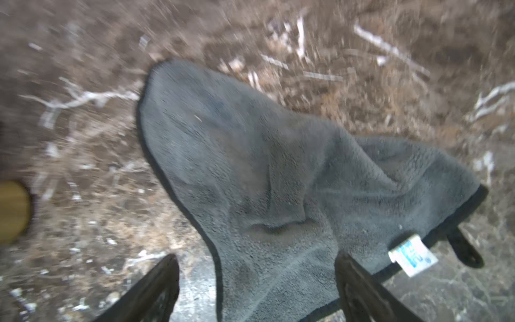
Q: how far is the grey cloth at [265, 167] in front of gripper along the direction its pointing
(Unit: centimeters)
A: That'd be 7.6 cm.
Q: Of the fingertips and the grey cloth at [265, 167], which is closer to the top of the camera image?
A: The grey cloth at [265, 167] is closer to the top edge than the fingertips.
